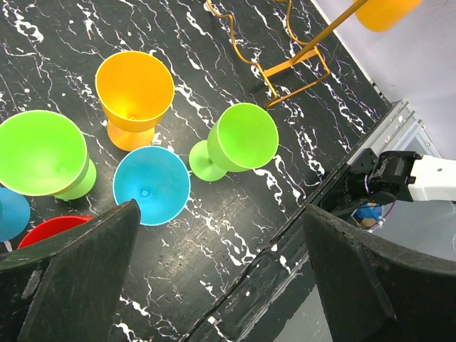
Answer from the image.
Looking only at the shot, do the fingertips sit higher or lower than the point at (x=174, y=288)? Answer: Higher.
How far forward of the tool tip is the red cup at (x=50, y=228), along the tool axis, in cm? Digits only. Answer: 4.8
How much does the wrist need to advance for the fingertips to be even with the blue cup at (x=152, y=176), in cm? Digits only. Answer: 15.8
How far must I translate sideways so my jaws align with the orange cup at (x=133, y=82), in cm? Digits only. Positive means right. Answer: -11.2
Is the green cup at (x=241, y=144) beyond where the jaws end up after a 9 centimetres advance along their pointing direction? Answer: Yes.
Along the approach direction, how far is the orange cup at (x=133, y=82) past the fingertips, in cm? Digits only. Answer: 22.8
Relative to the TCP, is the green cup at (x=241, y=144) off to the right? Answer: Yes.
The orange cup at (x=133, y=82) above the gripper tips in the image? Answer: Yes.
